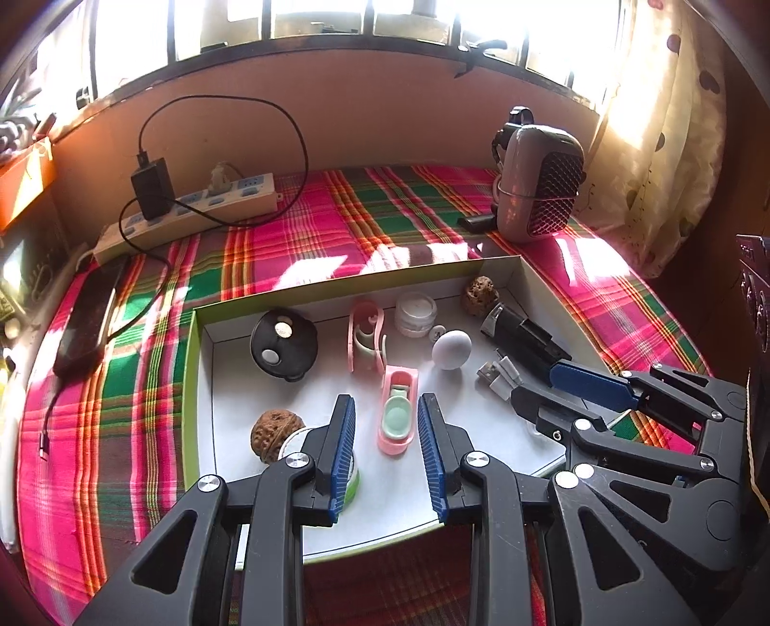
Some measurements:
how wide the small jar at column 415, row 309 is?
I'd put it at 2.6 cm.

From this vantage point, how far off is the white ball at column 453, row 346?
Looks like 17.0 cm.

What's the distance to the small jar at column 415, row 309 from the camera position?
I'd estimate 18.9 cm.

